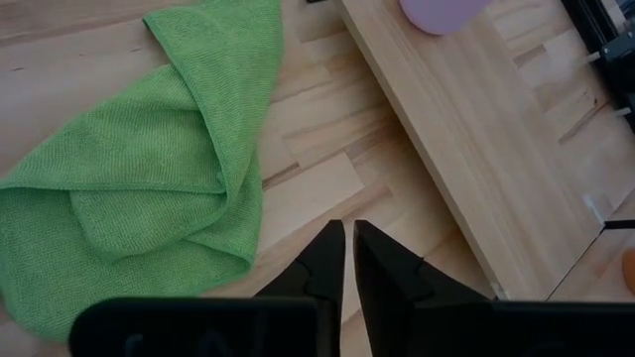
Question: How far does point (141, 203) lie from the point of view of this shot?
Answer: Approximately 23.0 centimetres.

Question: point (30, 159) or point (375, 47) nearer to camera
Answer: Looks like point (30, 159).

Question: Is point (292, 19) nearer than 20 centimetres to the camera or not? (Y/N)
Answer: N

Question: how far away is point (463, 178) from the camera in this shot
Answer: It's 32.6 centimetres away.

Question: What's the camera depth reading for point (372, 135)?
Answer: 35.0 centimetres or so.

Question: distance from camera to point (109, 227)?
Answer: 22.1 centimetres, roughly.

